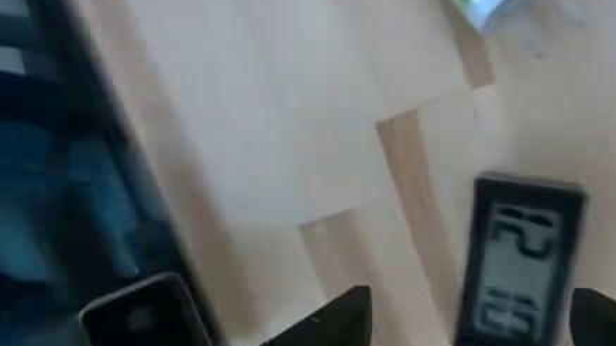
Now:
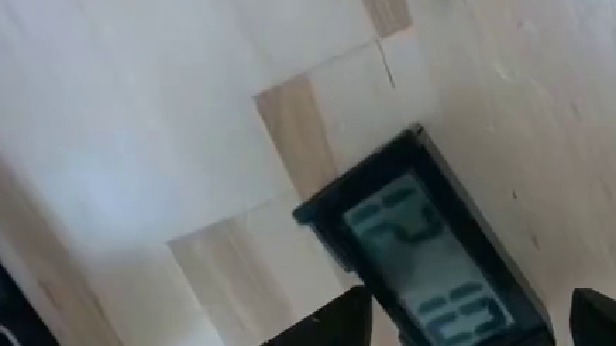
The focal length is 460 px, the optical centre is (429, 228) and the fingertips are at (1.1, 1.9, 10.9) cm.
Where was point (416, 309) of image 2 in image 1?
[485, 290]
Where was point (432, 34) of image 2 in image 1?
[509, 89]
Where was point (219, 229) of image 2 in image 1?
[337, 218]
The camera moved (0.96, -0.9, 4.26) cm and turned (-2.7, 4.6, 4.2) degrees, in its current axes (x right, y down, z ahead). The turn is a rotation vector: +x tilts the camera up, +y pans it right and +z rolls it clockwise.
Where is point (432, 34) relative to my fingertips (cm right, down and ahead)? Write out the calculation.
In image 1: (509, 89)
Lens distortion: small
Without the rotation = (509, 89) rotated by (2.7, -4.6, -4.2) degrees = (461, 62)
Disparity in x = 461 - 432 = 29 px
Pixels from centre = 461 - 429 = 32 px
Depth = (focal length * move right - pixels from centre * move ahead) / disparity = (460 * 0.96 - 32 * 4.26) / 29 = (441.6 - 136.32) / 29 = 305.28 / 29 = 10.5 cm
Right of the camera = (x - centre x) * depth / focal length = (432 - 429) * 10.5 / 460 = 0.1 cm
Down from the camera = (y - centre y) * depth / focal length = (34 - 228) * 10.5 / 460 = -4.4 cm
Offset = (right, down, depth) - fingertips = (0.1, -4.4, 10.5) - (1.1, 1.9, 10.9) = (-1.0, -6.3, -0.4) cm
Is that point where the fingertips would close? no
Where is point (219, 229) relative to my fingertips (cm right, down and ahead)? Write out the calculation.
In image 1: (337, 218)
Lens distortion: small
Without the rotation = (337, 218) rotated by (2.7, -4.6, -4.2) degrees = (296, 204)
Disparity in x = 296 - 219 = 77 px
Pixels from centre = 296 - 429 = -133 px
Depth = (focal length * move right - pixels from centre * move ahead) / disparity = (460 * 0.96 - (-133) * 4.26) / 77 = (441.6 - (-566.58)) / 77 = 1008.18 / 77 = 13.1 cm
Right of the camera = (x - centre x) * depth / focal length = (219 - 429) * 13.1 / 460 = -6.0 cm
Down from the camera = (y - centre y) * depth / focal length = (229 - 228) * 13.1 / 460 = 0.0 cm
Offset = (right, down, depth) - fingertips = (-6.0, 0.0, 13.1) - (1.1, 1.9, 10.9) = (-7.1, -1.9, 2.2) cm
Is that point where the fingertips would close? no
